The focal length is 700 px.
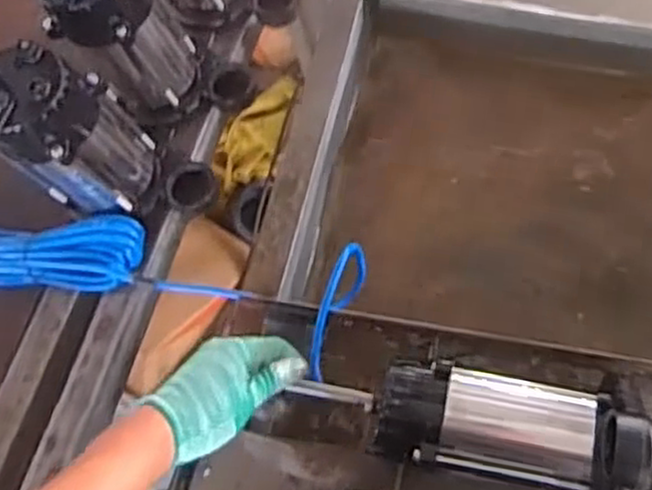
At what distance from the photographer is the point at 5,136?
655mm

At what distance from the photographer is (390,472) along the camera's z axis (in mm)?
715

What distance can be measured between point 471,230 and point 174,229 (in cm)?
35.3

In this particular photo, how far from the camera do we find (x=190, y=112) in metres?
0.854

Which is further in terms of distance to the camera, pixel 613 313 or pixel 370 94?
pixel 370 94

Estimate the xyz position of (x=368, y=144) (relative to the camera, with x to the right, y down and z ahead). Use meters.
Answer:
(0.063, -0.139, 0.958)

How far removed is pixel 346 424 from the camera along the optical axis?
33.32 inches

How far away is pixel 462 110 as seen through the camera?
917 millimetres

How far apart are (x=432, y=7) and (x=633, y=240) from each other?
1.381 ft

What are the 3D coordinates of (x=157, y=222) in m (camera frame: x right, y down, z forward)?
(-0.177, -0.032, 0.833)

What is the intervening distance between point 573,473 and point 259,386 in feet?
0.905

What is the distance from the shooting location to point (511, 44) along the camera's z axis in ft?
2.875

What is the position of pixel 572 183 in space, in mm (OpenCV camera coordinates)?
(361, -86, 977)

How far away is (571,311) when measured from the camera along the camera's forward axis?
0.834 meters

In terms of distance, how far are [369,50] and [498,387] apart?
1.689 ft

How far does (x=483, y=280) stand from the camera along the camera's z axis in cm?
86.4

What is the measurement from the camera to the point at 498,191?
886mm

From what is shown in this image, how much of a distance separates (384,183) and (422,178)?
0.053m

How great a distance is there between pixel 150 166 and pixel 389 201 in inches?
11.88
